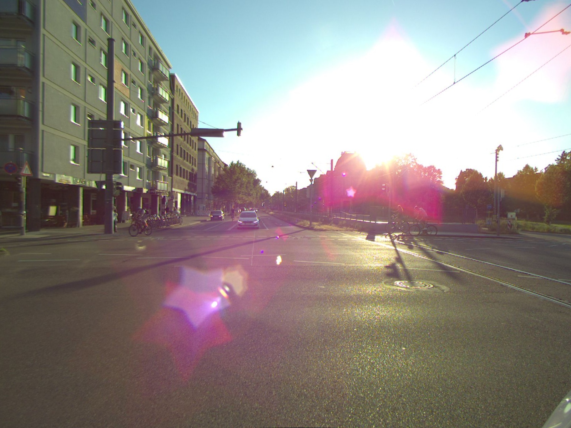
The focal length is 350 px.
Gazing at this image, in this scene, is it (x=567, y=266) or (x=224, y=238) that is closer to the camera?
(x=567, y=266)

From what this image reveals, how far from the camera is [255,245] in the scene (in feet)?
46.6

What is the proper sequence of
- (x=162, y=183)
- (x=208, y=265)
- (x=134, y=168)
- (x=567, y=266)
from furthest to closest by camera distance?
(x=162, y=183) > (x=134, y=168) > (x=567, y=266) > (x=208, y=265)

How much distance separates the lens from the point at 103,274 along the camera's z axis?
25.2ft

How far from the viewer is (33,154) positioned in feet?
71.6

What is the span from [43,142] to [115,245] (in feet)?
41.2

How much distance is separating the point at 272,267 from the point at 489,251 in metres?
8.73

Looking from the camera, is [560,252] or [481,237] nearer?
[560,252]

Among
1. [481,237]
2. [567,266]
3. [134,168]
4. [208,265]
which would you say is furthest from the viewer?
[134,168]

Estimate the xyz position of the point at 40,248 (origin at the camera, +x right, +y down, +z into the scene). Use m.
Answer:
(-8.69, 1.19, 13.03)

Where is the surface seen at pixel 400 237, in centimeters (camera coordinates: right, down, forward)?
(625, 123, 1886)

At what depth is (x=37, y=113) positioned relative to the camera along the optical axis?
71.6 feet

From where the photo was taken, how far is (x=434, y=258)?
35.3 feet

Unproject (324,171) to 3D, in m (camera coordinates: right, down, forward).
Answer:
(4.70, -4.93, 41.88)

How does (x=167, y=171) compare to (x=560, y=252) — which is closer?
(x=560, y=252)

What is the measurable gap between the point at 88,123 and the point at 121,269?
1799 cm

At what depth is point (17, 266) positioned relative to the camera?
877cm

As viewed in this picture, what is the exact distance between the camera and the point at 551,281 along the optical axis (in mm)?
7381

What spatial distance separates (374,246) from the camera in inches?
557

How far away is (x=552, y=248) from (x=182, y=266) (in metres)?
14.5

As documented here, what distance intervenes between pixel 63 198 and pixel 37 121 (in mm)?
10520

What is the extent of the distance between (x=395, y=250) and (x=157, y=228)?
20306 millimetres

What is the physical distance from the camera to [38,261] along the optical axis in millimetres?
9625
